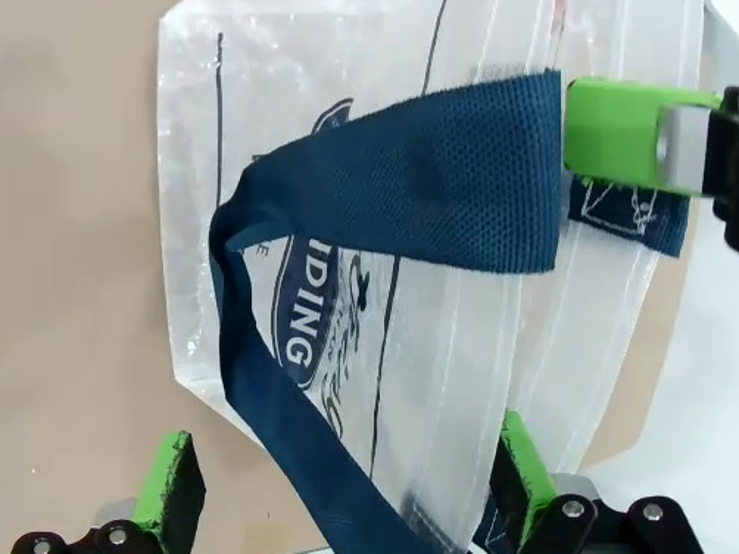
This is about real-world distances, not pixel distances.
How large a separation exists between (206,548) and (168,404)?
0.463 ft

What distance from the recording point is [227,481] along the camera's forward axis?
15.02 inches

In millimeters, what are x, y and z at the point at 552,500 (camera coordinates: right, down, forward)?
(39, 46, 100)

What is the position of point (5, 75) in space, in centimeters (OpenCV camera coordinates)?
(-21.1, -12.2, 24.5)

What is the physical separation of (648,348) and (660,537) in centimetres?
68.3

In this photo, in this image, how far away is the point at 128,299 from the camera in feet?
1.037

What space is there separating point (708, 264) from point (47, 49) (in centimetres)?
86.2

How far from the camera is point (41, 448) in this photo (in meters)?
0.301

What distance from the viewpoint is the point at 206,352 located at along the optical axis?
35.2cm

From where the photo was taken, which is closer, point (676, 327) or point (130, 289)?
point (130, 289)

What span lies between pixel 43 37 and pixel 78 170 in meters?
0.086

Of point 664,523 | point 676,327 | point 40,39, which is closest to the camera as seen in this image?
point 664,523

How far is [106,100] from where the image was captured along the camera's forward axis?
28.2 cm

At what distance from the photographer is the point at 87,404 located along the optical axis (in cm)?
31.4

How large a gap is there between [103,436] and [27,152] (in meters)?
0.195

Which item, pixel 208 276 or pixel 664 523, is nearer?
pixel 664 523

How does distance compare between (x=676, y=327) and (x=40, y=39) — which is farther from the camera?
(x=676, y=327)

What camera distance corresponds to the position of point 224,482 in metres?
0.380

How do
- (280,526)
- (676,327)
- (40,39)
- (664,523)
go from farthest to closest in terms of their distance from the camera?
(676,327), (280,526), (40,39), (664,523)

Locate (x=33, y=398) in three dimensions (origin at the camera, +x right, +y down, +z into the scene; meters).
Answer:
(-0.220, 0.076, 0.293)

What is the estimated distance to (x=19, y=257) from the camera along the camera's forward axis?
0.273 m

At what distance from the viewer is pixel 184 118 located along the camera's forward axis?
306 mm

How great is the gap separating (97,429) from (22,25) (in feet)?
0.870
